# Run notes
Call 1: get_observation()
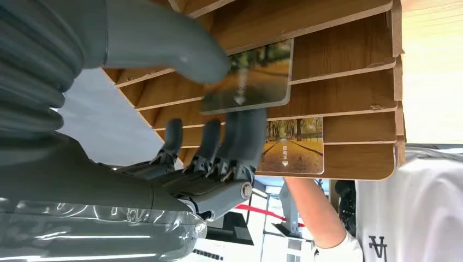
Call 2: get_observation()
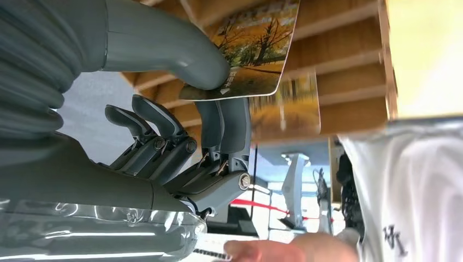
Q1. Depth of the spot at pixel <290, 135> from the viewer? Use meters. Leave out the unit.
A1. 0.177

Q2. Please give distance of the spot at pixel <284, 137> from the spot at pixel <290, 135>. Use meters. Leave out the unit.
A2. 0.005

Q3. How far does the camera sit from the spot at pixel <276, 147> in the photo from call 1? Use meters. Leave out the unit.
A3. 0.180

